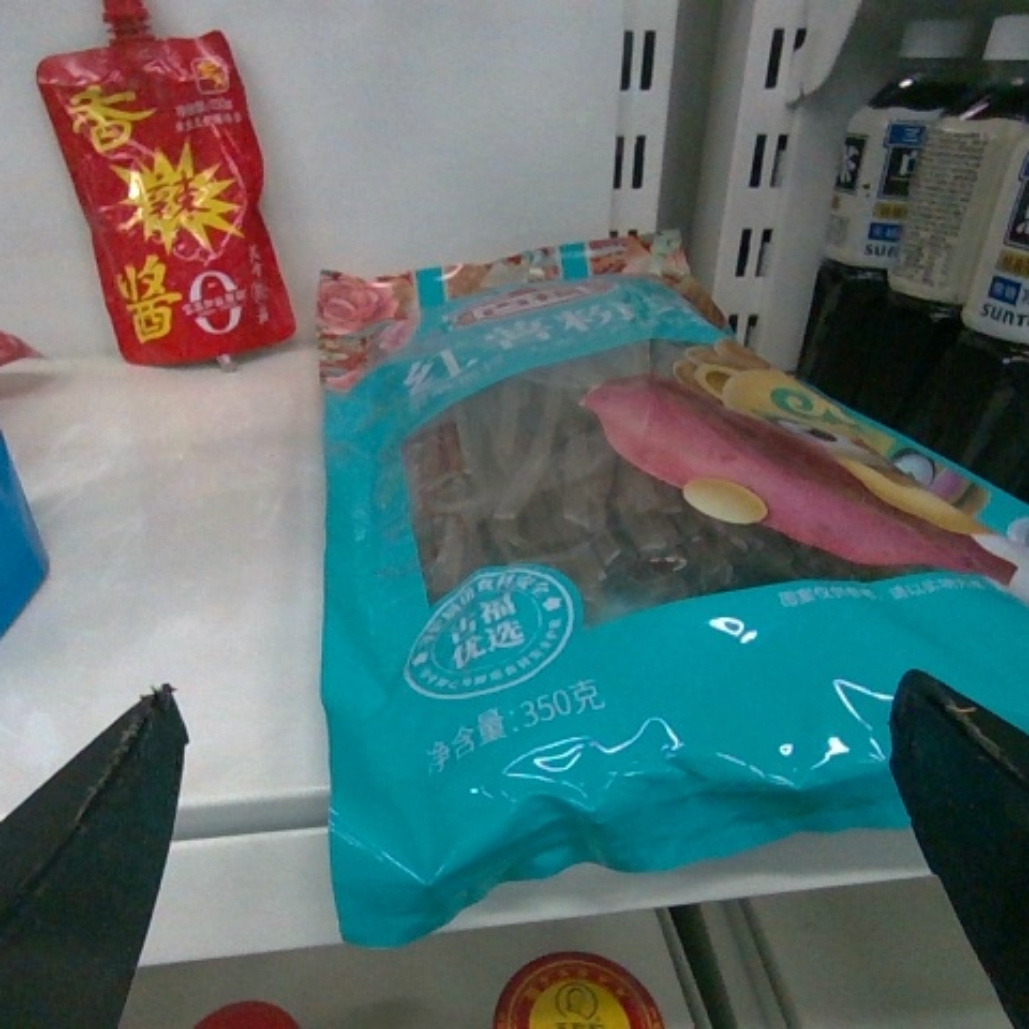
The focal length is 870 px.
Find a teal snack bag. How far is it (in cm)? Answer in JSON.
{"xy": [672, 579], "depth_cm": 19.9}
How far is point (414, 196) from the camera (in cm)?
45.2
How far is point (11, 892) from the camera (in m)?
0.068
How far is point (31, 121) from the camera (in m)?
0.414
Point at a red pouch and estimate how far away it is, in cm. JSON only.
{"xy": [166, 191], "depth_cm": 42.0}
